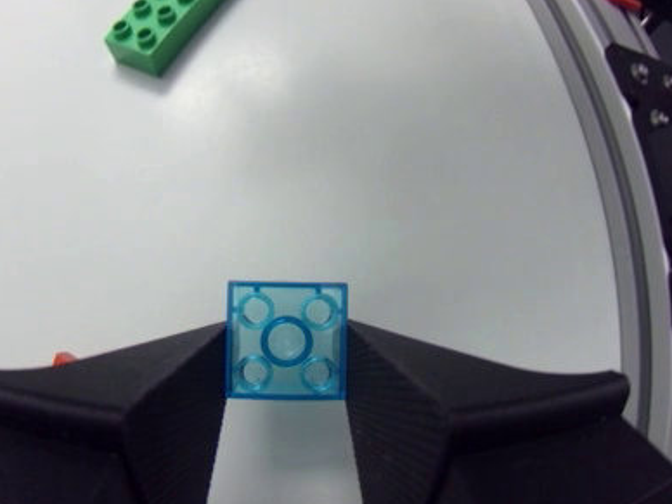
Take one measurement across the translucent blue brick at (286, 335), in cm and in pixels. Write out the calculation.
Physical span ≈ 3.0 cm
Edges: (285, 399), (287, 283)
Apparent span = √((287 - 285)² + (399 - 283)²) = 116 px
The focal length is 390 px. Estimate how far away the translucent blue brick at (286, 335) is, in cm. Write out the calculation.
Depth = focal length × physical span / apparent span = 390 × 3.0 / 116 = 10.1 cm
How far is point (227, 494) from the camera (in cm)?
13.2
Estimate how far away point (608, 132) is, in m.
0.15
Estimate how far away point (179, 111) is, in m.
0.17
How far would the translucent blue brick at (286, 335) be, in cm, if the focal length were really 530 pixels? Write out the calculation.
Depth = focal length × physical span / apparent span = 530 × 3.0 / 116 = 13.7 cm
